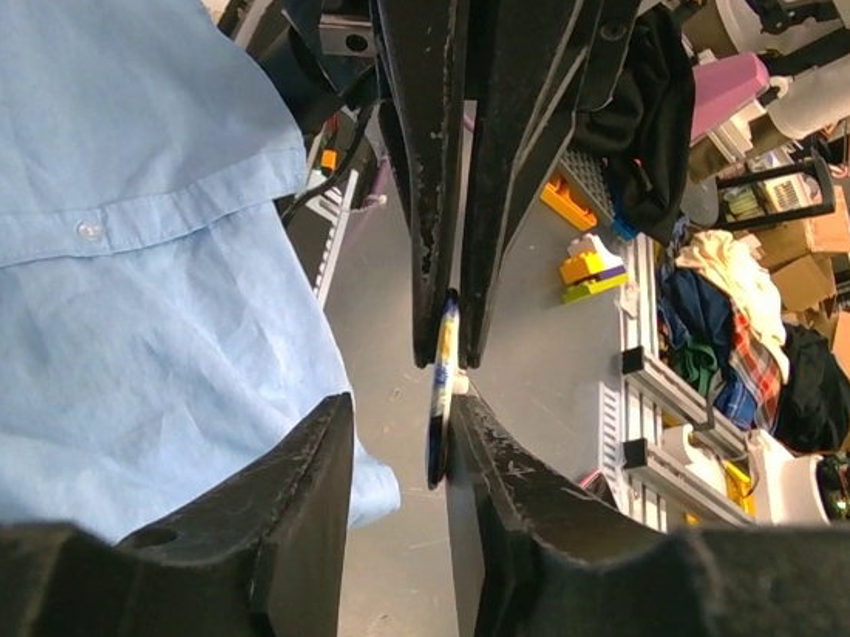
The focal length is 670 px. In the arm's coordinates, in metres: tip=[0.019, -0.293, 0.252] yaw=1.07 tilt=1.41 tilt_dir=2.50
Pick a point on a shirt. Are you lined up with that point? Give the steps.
Shirt: pixel (44, 348)
Going straight down, the gripper lands at: (57, 540)
Gap right in the image ≈ -0.029 m
Gap up in the image ≈ 0.087 m
Image right, in the arm's axes = (cos(yaw), sin(yaw)) = (cos(1.07), sin(1.07)) = (0.480, 0.877)
Image up, in the arm's axes = (-sin(yaw), cos(yaw)) = (-0.877, 0.480)
Move = gap right * image right + gap up * image up = -0.029 * (0.480, 0.877) + 0.087 * (-0.877, 0.480) = (-0.090, 0.016) m
Target = tip + move = (0.019, -0.293) + (-0.090, 0.016) = (-0.071, -0.277) m
Distance to move = sqrt((-0.090)^2 + 0.016^2) = 0.091 m
Lined up (within 0.02 m)? 0.091 >= 0.02, so no
